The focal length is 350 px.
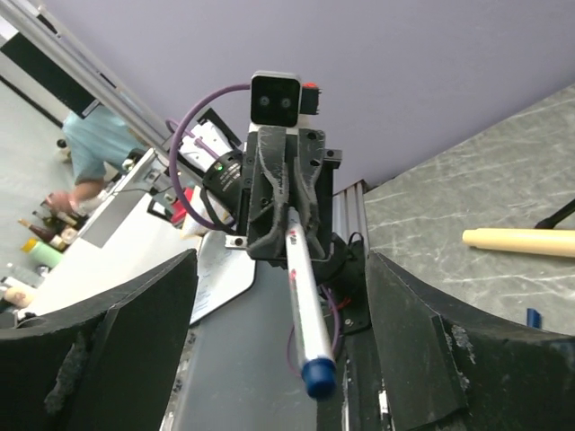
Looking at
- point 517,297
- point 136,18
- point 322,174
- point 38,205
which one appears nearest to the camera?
point 322,174

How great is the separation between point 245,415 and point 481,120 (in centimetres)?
74.5

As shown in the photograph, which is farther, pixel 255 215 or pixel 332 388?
pixel 255 215

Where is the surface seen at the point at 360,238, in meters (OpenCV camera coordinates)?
(0.138, 0.051, 0.735)

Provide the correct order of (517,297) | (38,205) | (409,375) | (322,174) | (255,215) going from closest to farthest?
(409,375) → (255,215) → (322,174) → (517,297) → (38,205)

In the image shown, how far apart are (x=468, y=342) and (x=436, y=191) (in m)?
0.68

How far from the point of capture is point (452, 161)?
71.4cm

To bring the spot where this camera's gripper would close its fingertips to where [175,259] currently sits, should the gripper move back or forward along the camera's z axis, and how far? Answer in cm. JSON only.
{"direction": "back", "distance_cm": 2.1}

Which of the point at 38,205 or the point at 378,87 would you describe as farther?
the point at 38,205

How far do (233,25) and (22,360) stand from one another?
0.72m

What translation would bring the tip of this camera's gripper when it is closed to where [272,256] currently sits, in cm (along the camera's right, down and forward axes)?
(-0.9, 1.0, 8.3)

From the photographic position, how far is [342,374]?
557 mm

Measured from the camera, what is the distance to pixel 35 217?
254.5 cm

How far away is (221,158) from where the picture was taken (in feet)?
1.17

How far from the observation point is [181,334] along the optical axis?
12.8 centimetres

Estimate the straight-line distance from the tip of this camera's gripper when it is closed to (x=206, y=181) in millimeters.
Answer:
227

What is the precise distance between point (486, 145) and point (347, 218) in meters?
0.32

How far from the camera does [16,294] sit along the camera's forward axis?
6.214 feet

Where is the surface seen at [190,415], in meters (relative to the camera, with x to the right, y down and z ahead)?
(-0.217, 0.420, 0.728)

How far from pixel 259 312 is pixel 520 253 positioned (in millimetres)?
529

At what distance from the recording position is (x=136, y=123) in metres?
0.78

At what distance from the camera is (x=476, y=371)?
6.1 cm

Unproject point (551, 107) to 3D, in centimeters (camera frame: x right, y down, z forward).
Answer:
(47.0, -19.5, 63.8)

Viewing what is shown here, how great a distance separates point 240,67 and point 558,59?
1.984 ft

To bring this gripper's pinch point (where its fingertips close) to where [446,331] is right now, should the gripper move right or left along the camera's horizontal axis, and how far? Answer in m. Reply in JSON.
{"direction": "right", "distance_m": 0.037}

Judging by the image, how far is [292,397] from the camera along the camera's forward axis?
591mm

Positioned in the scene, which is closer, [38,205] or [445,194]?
[445,194]
